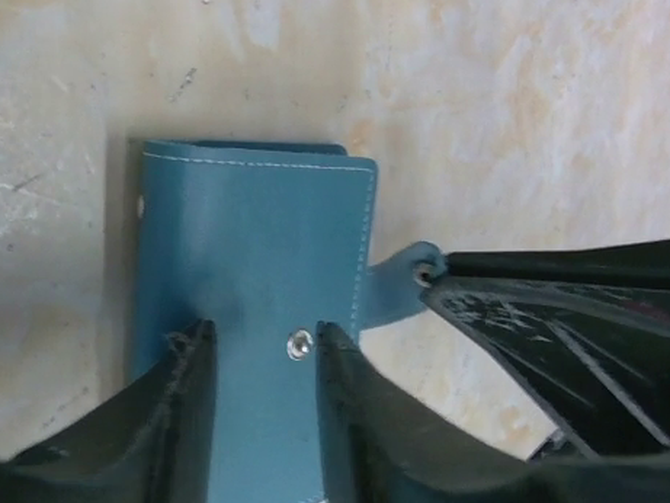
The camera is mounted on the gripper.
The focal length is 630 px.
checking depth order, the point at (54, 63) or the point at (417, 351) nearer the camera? The point at (54, 63).
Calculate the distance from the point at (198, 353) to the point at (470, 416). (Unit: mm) 225 millimetres.
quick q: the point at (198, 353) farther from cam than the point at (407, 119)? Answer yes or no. No.
